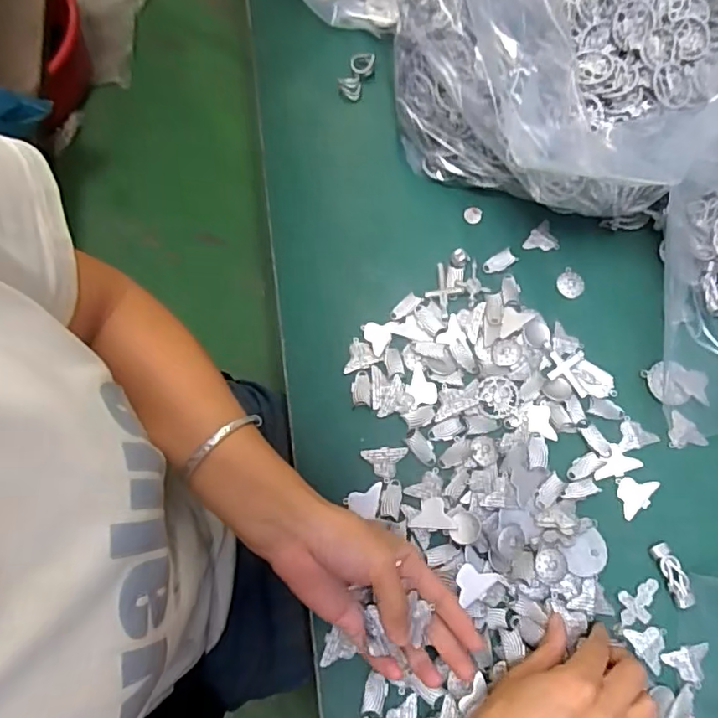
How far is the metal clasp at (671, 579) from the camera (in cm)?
40.5
